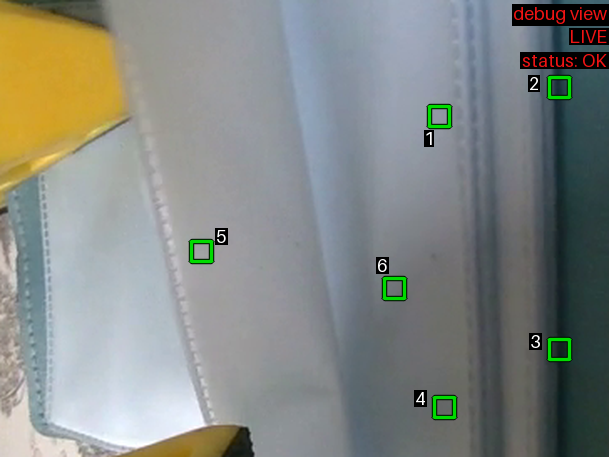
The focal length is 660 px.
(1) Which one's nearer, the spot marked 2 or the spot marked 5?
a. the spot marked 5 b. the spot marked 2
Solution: b. the spot marked 2
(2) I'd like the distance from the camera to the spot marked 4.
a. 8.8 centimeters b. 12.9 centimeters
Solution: a. 8.8 centimeters
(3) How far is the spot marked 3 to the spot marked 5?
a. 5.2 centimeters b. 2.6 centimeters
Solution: a. 5.2 centimeters
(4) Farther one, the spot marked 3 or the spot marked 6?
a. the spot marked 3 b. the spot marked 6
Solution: b. the spot marked 6
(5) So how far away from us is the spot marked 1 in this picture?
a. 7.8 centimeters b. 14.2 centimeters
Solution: a. 7.8 centimeters
